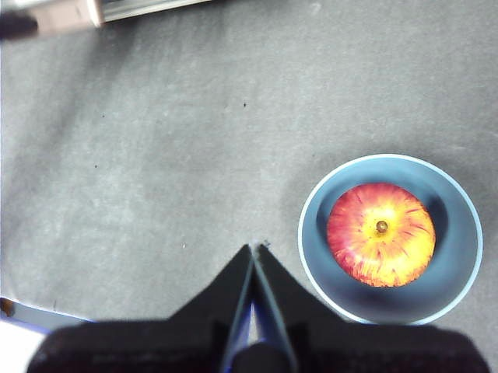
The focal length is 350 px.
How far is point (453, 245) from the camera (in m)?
0.25
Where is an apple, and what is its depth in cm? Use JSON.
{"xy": [381, 235], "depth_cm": 24.1}
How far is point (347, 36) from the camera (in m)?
0.36
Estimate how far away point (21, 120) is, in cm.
56.2
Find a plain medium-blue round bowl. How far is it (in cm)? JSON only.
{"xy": [422, 301], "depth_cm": 25.0}
